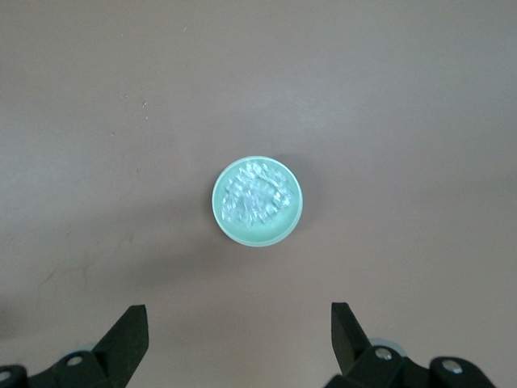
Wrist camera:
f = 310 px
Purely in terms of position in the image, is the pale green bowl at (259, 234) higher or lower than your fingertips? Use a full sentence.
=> The pale green bowl at (259, 234) is higher in the image.
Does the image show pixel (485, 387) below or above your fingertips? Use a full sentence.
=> In the image, pixel (485, 387) is below the fingertips.
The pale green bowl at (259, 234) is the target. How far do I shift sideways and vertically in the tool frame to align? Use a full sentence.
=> In gripper coordinates, pointing the fingers straight at the pale green bowl at (259, 234) calls for a shift of 1.3 centimeters right and 4.0 centimeters down.
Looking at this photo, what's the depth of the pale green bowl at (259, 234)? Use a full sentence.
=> The z-distance from the camera to the pale green bowl is 49.1 centimeters.
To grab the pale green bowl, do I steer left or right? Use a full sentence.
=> Horizontally, the pale green bowl is offset from the gripper to the right.
